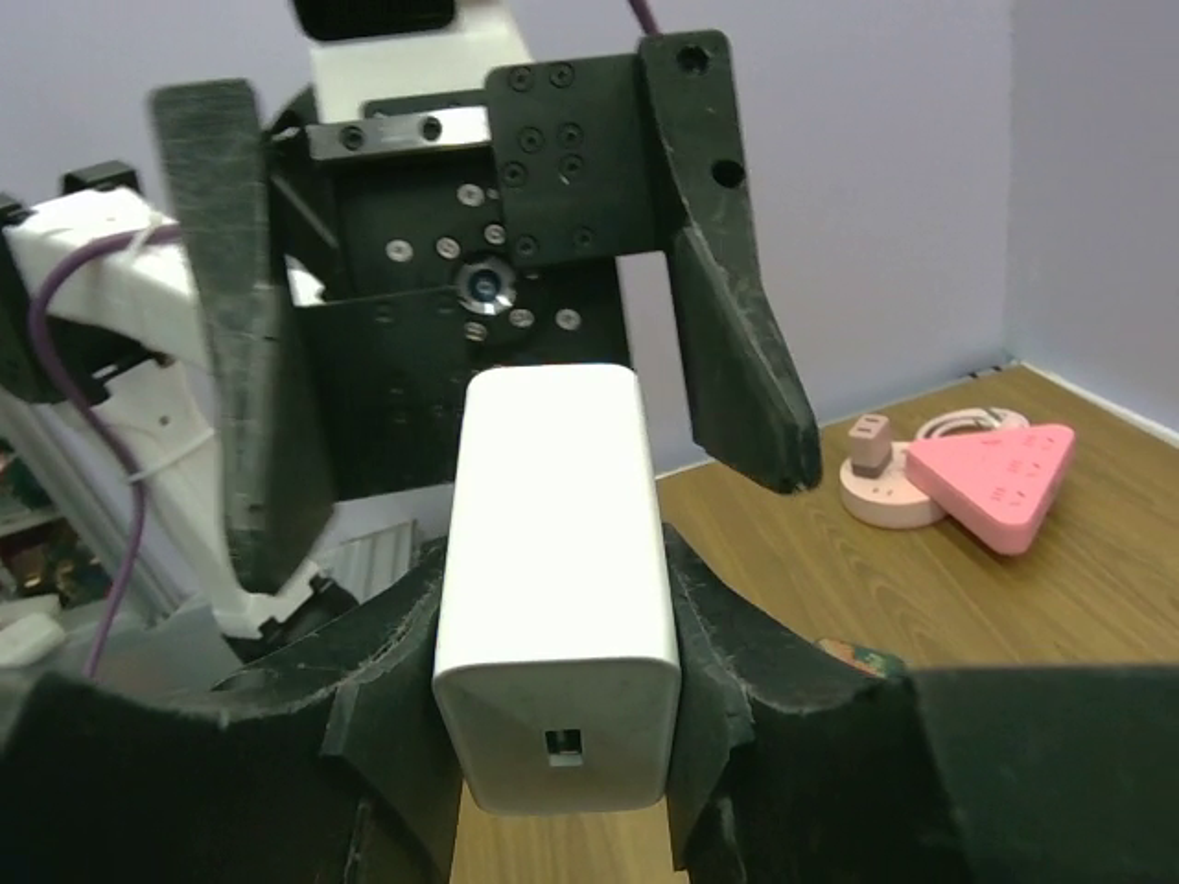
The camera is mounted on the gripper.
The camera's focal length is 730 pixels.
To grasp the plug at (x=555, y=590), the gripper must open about 3.0 cm.
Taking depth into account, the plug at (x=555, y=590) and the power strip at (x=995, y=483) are 58.2 cm apart.
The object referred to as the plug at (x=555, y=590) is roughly 7.2 cm long.
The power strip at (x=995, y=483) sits 57.8 cm from the camera.
